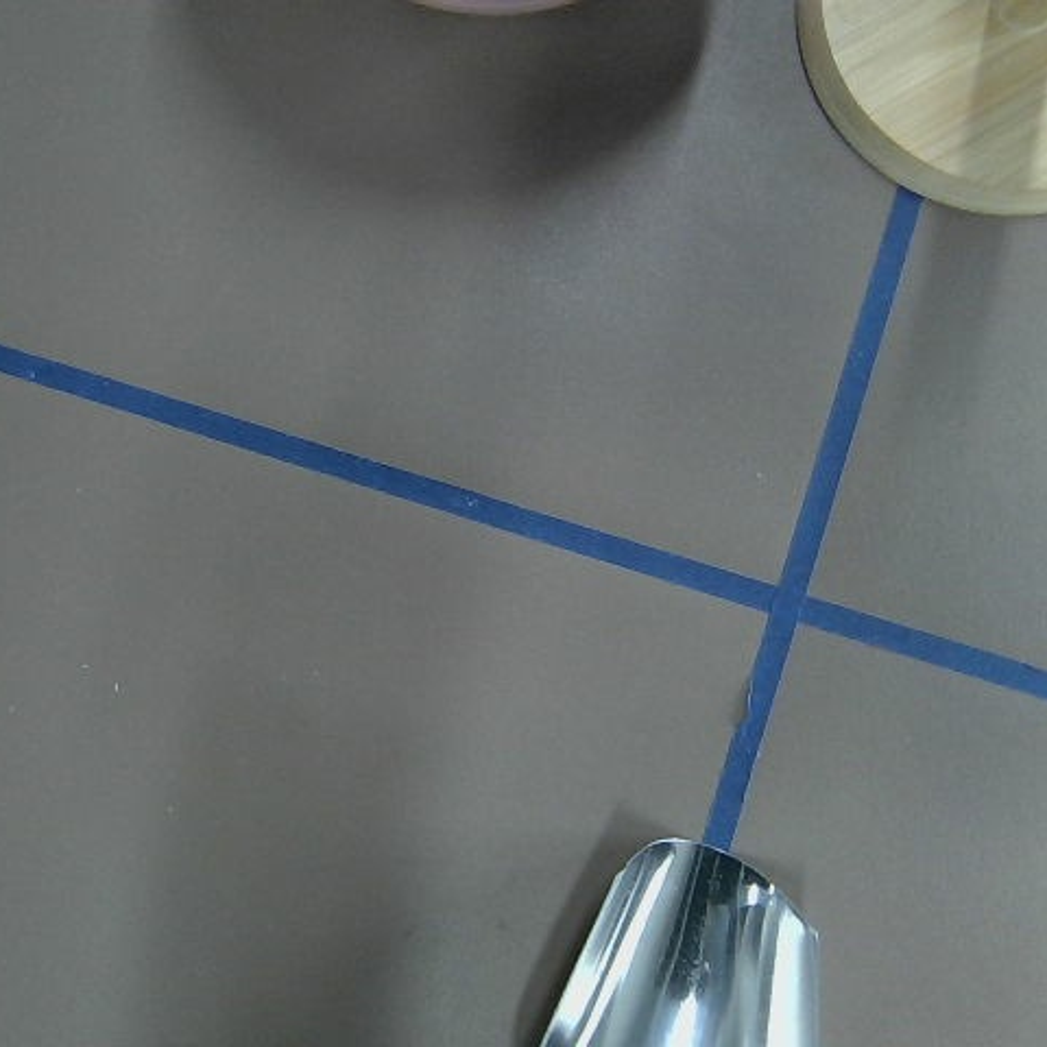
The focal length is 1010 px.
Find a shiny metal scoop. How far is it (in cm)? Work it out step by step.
Location: (699, 958)
Edge pixels: (585, 943), (816, 943)
Size in the image = 816 − 585 = 231 px
Actual size ≈ 7.8 cm
Distance = focal length × actual size / size in the image = 1010 × 7.8 / 231 = 34.1 cm
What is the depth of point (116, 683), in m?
0.362
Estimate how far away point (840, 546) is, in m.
0.358
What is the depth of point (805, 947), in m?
0.336
